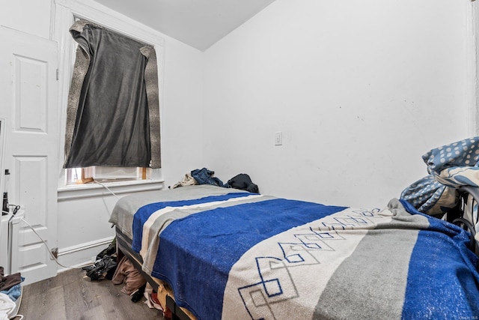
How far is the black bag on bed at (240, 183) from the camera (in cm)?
222.1
